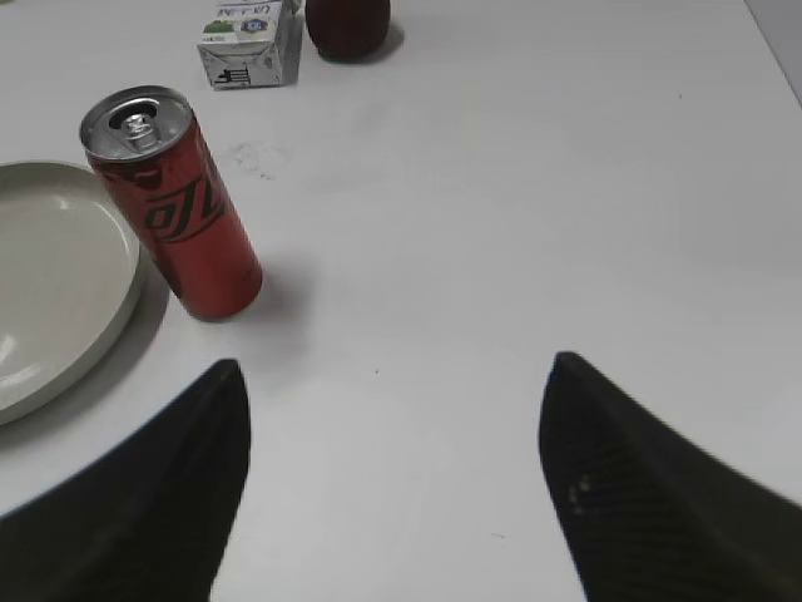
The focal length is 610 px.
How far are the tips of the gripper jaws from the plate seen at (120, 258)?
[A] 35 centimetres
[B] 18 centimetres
A
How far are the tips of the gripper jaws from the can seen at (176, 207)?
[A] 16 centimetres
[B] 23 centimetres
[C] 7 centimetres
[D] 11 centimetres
B
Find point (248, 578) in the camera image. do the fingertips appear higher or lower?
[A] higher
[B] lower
A
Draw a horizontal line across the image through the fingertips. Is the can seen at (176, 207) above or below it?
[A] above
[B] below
A
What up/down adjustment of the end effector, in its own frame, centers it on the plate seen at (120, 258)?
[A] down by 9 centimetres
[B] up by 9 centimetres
A
